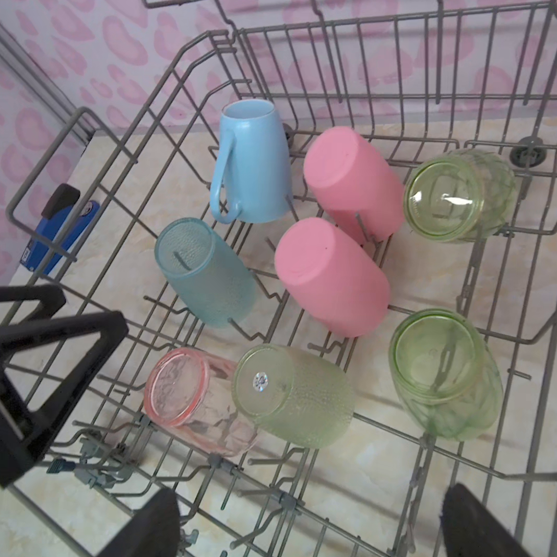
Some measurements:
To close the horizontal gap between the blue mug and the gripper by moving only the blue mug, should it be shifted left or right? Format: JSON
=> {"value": "right"}
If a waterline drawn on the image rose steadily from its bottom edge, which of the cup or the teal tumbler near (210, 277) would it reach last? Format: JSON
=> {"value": "the cup"}
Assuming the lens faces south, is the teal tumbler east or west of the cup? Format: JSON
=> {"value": "east"}
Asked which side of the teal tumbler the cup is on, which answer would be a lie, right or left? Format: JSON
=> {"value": "left"}
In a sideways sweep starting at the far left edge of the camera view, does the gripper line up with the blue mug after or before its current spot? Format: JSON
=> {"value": "before"}
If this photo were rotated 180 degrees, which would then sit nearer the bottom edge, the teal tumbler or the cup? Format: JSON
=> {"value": "the cup"}
